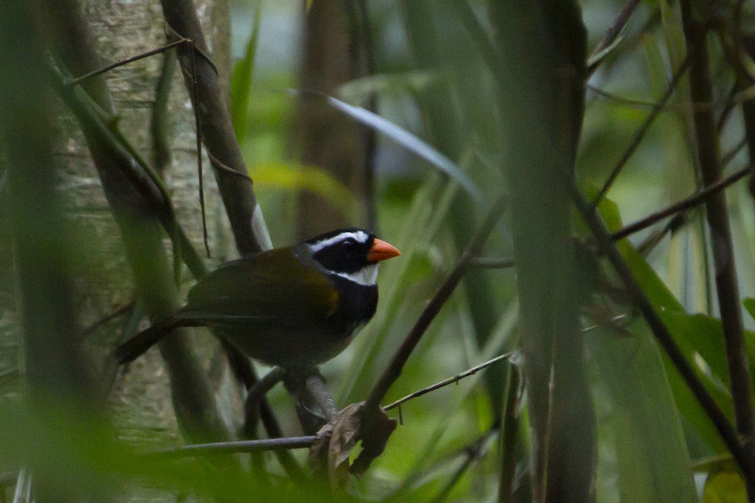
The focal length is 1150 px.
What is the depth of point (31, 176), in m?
0.254
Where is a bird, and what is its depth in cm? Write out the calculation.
Location: (284, 300)
Opposite edges: (114, 352), (397, 254)
Apparent span = √((397 − 114)² + (352 − 254)²) = 299 px
Physical span ≈ 15.0 cm
Depth = focal length × physical span ÷ apparent span = 1150 × 15.0 ÷ 299 = 57.7 cm
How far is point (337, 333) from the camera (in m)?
0.584
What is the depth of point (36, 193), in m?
0.254
